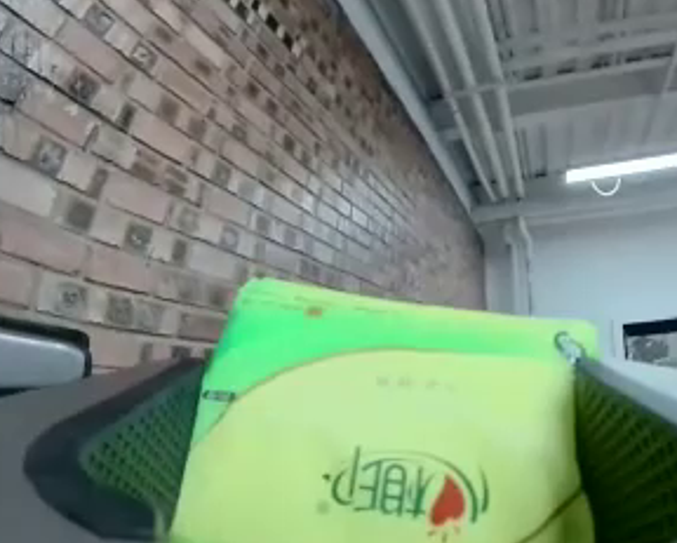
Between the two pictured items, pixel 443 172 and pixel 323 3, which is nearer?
pixel 323 3

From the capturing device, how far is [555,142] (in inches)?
100.84

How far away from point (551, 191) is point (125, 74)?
3.442 meters

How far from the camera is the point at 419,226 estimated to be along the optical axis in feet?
5.958

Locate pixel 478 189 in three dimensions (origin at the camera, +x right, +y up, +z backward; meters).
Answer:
(1.426, 0.809, -3.346)

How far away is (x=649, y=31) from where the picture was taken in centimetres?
121.3

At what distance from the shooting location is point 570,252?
317.5 centimetres

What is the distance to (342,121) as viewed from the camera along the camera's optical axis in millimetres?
1146

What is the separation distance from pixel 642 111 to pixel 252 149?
284.5 cm

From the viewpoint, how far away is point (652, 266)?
2.699m

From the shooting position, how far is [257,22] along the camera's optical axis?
2.522 feet

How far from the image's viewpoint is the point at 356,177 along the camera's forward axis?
1.230 metres

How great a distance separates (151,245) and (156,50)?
363 mm

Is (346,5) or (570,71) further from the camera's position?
(570,71)

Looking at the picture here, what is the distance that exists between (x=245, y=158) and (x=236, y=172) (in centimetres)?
4.8

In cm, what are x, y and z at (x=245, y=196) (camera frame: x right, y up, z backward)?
(-21.0, 16.3, -77.3)

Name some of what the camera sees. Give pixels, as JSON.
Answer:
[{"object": "tissue pack", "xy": [381, 454]}]

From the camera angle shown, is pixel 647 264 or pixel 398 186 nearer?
pixel 398 186
